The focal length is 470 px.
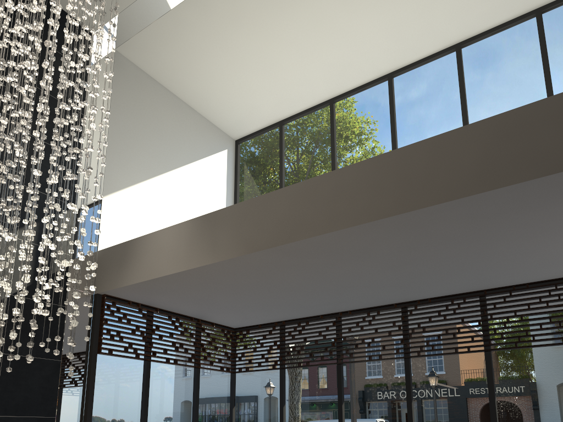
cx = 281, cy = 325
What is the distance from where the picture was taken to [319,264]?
4245 mm

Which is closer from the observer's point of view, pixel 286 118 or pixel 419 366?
pixel 419 366

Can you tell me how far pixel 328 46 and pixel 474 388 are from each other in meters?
4.41

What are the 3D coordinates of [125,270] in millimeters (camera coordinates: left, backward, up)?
(1617, -4918, 563)

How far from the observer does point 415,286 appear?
16.0 feet

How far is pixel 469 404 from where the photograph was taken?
498 cm

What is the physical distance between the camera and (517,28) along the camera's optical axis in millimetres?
5400

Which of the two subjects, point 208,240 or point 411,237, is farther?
point 208,240

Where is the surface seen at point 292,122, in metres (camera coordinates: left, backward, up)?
(-0.17, -7.09, 3.03)

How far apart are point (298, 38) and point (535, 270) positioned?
3853 millimetres

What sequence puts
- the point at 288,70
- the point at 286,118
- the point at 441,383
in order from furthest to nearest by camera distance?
the point at 286,118 > the point at 288,70 > the point at 441,383

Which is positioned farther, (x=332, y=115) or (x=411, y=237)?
(x=332, y=115)

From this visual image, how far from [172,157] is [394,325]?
3719mm

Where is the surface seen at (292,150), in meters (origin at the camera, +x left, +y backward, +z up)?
(-0.16, -7.00, 2.58)

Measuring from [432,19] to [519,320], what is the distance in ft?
11.7

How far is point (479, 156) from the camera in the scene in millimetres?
3012

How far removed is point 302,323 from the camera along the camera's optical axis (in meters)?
6.32

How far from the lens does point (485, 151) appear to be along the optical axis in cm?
300

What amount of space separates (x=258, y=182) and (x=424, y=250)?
401 cm

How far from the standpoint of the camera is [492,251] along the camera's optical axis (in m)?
3.95

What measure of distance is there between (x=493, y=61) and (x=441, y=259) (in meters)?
3.02

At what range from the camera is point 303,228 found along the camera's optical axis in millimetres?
3703

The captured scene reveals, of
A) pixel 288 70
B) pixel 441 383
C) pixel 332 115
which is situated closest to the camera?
pixel 441 383
